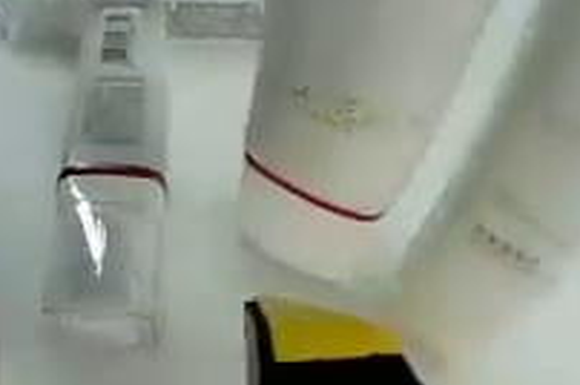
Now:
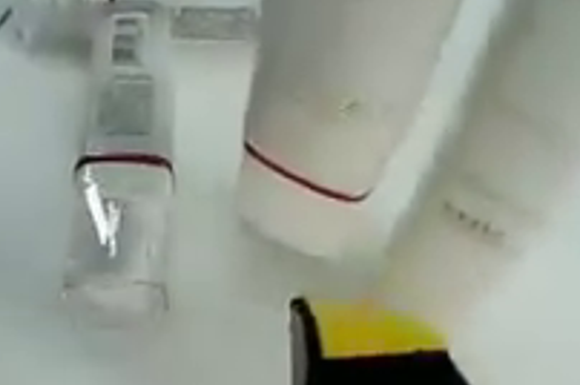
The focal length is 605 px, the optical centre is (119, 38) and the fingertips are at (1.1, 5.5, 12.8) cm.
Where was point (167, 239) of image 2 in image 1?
[158, 258]
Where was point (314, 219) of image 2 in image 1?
[323, 239]
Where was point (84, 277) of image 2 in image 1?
[69, 297]
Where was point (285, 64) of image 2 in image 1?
[294, 67]
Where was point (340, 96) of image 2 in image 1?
[356, 103]
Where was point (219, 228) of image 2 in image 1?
[216, 247]
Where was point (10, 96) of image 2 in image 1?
out of view
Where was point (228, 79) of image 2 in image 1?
[229, 82]
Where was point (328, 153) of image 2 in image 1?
[343, 168]
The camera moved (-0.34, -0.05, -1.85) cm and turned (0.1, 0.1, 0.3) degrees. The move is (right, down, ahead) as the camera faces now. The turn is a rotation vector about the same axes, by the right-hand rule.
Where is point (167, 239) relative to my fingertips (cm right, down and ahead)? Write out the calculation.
Match in image 1: (158, 258)
Lens distortion: too large to triangulate
Depth ≈ 15.9 cm
Right of the camera ≈ 1.3 cm
Down from the camera ≈ 5.5 cm
From the fingertips = (right, down, depth) - fingertips = (1.3, 5.5, 15.9) - (1.1, 5.5, 12.8) = (0.2, 0.0, 3.1) cm
Between the fingers? no
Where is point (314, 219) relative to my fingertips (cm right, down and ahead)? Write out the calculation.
Match in image 1: (323, 239)
Lens distortion: too large to triangulate
Depth ≈ 16.0 cm
Right of the camera ≈ 5.5 cm
Down from the camera ≈ 5.1 cm
From the fingertips = (right, down, depth) - fingertips = (5.5, 5.1, 16.0) - (1.1, 5.5, 12.8) = (4.4, -0.4, 3.2) cm
Between the fingers? no
